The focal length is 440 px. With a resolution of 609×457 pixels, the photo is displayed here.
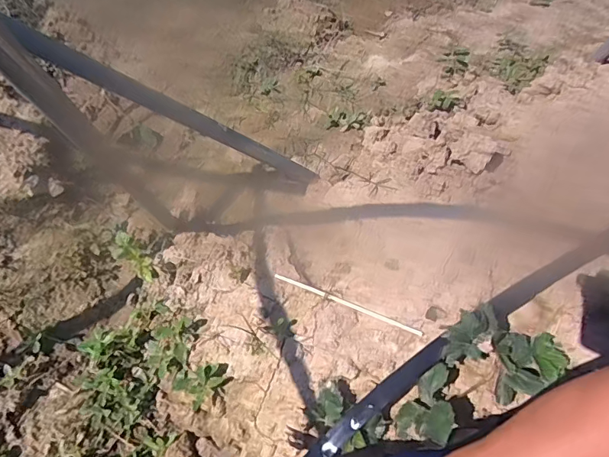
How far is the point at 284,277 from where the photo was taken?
0.648 m

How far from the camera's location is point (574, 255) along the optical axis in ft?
2.087

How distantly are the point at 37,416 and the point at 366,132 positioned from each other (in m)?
0.676

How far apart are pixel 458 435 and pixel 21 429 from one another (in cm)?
55.8

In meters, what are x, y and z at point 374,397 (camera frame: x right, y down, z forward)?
(0.091, 0.217, 0.579)

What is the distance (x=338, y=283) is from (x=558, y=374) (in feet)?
0.966

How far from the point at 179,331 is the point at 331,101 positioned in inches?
20.92

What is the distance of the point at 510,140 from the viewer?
73.4 centimetres

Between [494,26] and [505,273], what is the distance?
600 millimetres

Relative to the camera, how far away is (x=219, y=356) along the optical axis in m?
0.649

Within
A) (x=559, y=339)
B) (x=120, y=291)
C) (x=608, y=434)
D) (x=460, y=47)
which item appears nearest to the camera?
(x=608, y=434)

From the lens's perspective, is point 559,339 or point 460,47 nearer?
point 559,339

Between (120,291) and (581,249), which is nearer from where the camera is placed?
(581,249)

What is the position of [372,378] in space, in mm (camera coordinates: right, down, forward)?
(91, 202, 603)

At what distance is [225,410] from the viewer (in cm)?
63.5

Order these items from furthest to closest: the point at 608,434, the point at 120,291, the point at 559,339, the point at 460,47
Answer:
the point at 460,47, the point at 120,291, the point at 559,339, the point at 608,434

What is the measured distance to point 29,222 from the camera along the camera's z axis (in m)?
0.733

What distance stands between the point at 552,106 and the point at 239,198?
0.574 meters

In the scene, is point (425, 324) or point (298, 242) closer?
point (425, 324)

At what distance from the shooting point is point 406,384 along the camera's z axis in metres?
0.576

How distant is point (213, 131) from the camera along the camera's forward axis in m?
0.595

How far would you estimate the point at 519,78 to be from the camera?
85.5 cm

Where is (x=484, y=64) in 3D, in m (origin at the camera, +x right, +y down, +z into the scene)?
(0.365, -0.332, 0.895)
